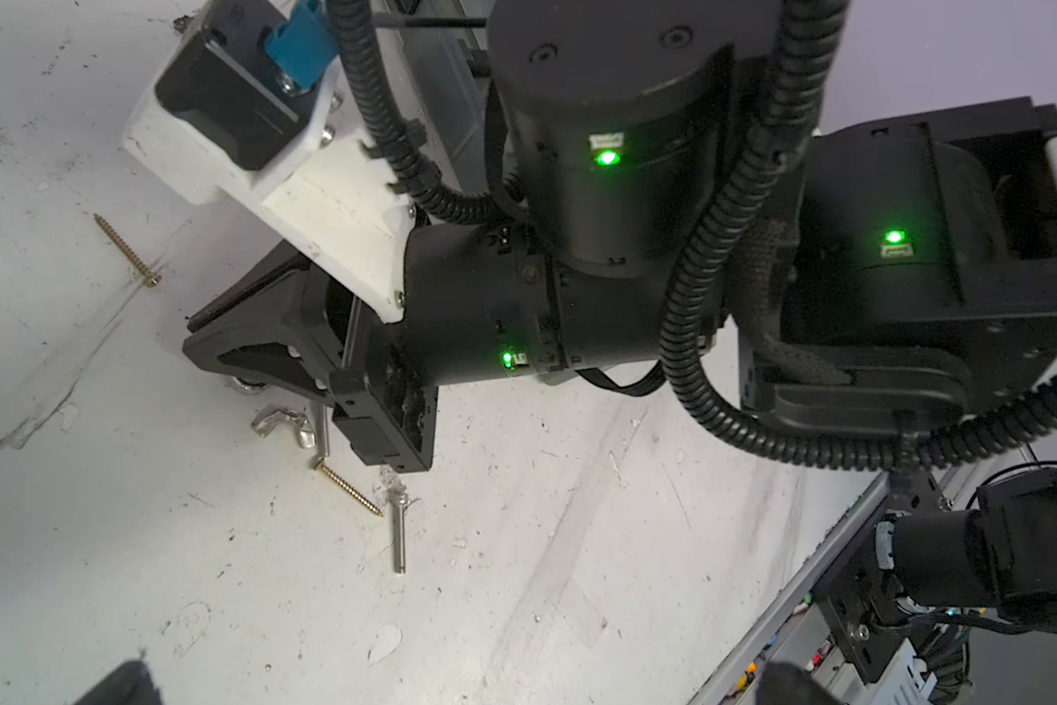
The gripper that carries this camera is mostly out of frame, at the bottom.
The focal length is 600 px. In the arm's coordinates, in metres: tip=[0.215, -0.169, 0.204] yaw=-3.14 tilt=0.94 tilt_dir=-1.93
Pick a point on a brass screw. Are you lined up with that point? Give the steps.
Brass screw: at (152, 279)
Where the gripper would land if lowered straight down: (258, 654)
Gap right in the picture: about -0.066 m
Gap up in the picture: about 0.147 m
Picture right, in the arm's axes = (cos(yaw), sin(yaw)) = (cos(-3.14), sin(-3.14)) = (-1.000, -0.002)
Picture up, in the arm's axes = (-sin(yaw), cos(yaw)) = (0.002, -1.000)
Move = gap right * picture right + gap up * picture up = -0.066 * (-1.000, -0.002) + 0.147 * (0.002, -1.000) = (0.066, -0.147) m
Target = tip + move = (0.215, -0.169) + (0.066, -0.147) = (0.281, -0.316) m
Length of the move = sqrt(0.066^2 + (-0.147)^2) = 0.161 m
Lined up (within 0.02 m)? 0.161 >= 0.02, so no
